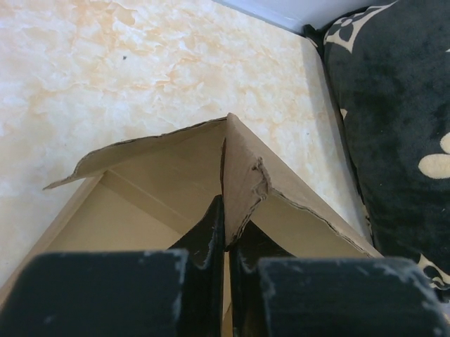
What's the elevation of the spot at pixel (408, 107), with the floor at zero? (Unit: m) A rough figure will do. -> 0.16 m
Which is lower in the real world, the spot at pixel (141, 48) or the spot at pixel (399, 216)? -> the spot at pixel (141, 48)
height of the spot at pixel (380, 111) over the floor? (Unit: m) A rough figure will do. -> 0.12 m
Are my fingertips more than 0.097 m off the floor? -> yes
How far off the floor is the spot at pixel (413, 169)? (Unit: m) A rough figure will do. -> 0.15 m
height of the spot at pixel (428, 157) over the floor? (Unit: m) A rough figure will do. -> 0.17 m
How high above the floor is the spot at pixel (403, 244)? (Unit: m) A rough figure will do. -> 0.09 m
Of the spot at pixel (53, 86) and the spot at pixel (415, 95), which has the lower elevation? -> the spot at pixel (53, 86)
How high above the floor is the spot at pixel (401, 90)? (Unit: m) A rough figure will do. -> 0.16 m
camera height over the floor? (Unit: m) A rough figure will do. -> 0.35 m
